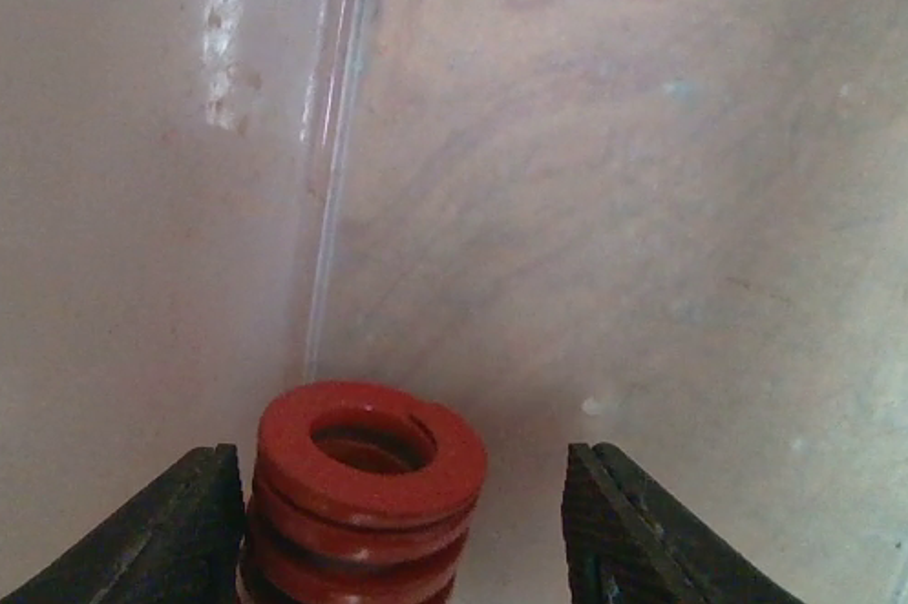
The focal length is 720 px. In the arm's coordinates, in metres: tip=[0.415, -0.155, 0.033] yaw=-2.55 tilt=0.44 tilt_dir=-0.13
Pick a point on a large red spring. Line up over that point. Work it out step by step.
Large red spring: at (366, 511)
Spot straight below the gripper: (399, 476)
Offset right in the image ≈ 0.002 m
Offset up in the image ≈ 0.005 m (measured in the arm's xy plane; from this camera angle, the point appears below the landing spot)
Image right, in the arm's axes = (cos(yaw), sin(yaw)) = (cos(-2.55), sin(-2.55)) = (-0.830, -0.558)
Image up, in the arm's axes = (-sin(yaw), cos(yaw)) = (0.558, -0.830)
Move = offset right * image right + offset up * image up = 0.002 * (-0.830, -0.558) + 0.005 * (0.558, -0.830) = (0.001, -0.005) m
New position = tip + move = (0.415, -0.155) + (0.001, -0.005) = (0.416, -0.160) m
Distance to move = sqrt(0.001^2 + (-0.005)^2) = 0.005 m
Lined up already (within 0.02 m)? 0.005 < 0.02, so yes
